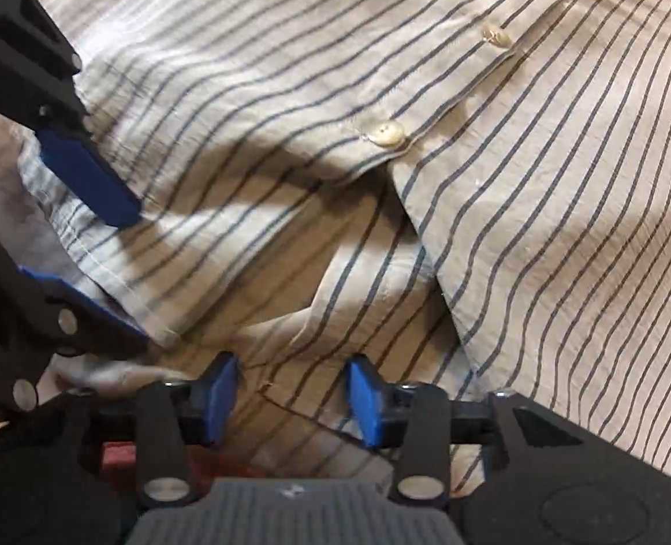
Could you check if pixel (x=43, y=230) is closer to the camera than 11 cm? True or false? false
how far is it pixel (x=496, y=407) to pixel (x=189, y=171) 13.1 cm
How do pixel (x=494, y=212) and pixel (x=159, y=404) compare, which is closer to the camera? pixel (x=159, y=404)
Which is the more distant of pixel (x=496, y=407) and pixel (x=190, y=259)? pixel (x=190, y=259)
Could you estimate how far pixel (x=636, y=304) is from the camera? 17.3 cm
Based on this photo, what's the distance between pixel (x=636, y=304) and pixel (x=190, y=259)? 20.2 cm
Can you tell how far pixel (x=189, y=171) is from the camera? 15.3 cm
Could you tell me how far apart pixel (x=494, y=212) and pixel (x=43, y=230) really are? 18.8 cm
